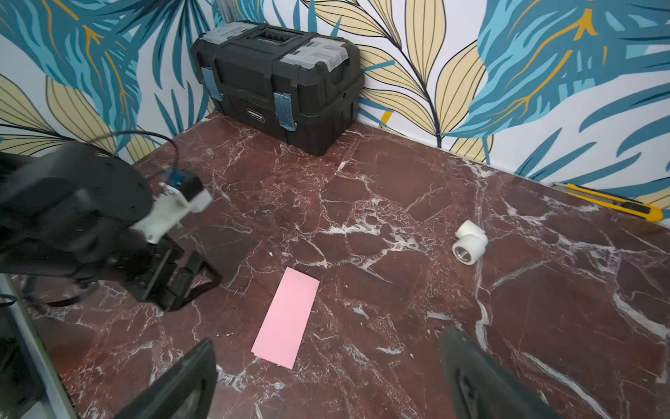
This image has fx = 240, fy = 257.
Question: Would the paper make it through a 6 inches-wide passage? (Y/N)
Answer: Y.

Question: Distance of the paper from the lens, in inches?
Answer: 14.2 inches.

